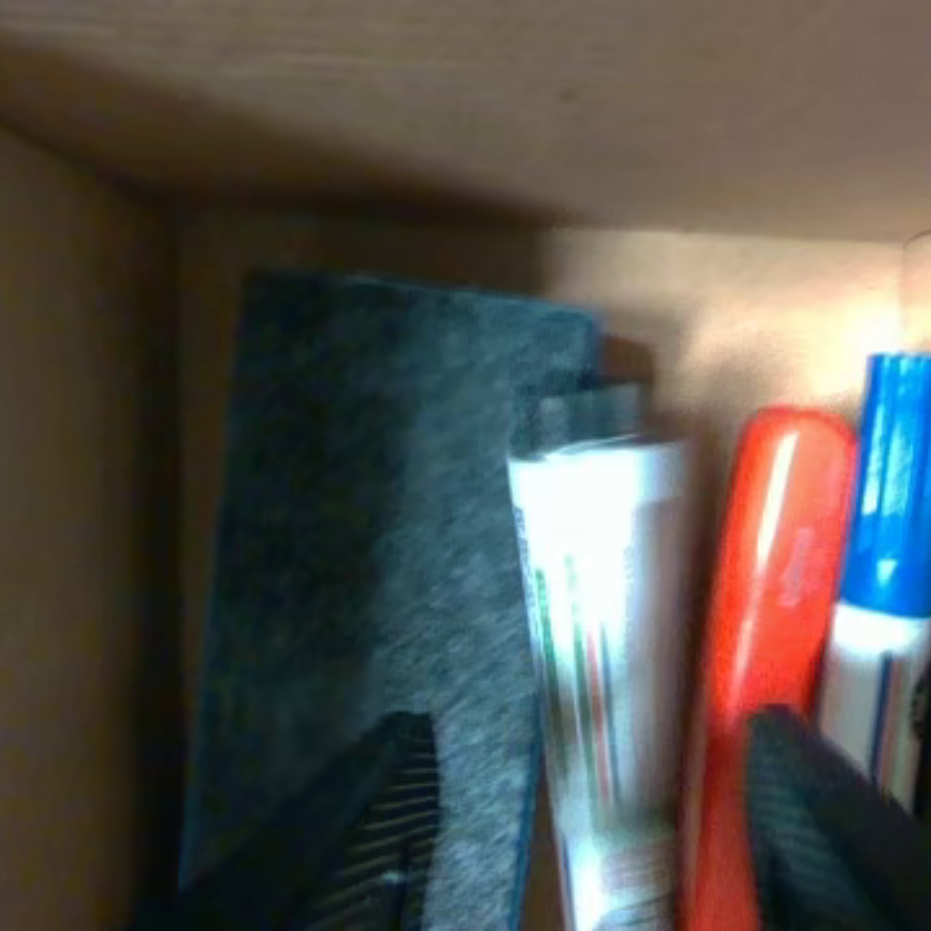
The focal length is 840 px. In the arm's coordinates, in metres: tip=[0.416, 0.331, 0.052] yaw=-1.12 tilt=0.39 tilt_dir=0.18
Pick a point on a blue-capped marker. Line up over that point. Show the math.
Blue-capped marker: pixel (883, 634)
Where the gripper would land: (562, 690)
Gap right in the picture ≈ 0.049 m
Gap up in the picture ≈ 0.007 m
Picture right, in the arm's axes = (cos(yaw), sin(yaw)) = (cos(-1.12), sin(-1.12)) = (0.436, -0.900)
Picture up, in the arm's axes = (-sin(yaw), cos(yaw)) = (0.900, 0.436)
Move = gap right · picture right + gap up · picture up = 0.049 · (0.436, -0.900) + 0.007 · (0.900, 0.436) = (0.028, -0.041) m
Goal = tip + move = (0.416, 0.331) + (0.028, -0.041) = (0.444, 0.290) m
Length of the move = √(0.028² + (-0.041)²) = 0.050 m
Lined up before the move (within 0.02 m)? 0.050 ≥ 0.02, so no
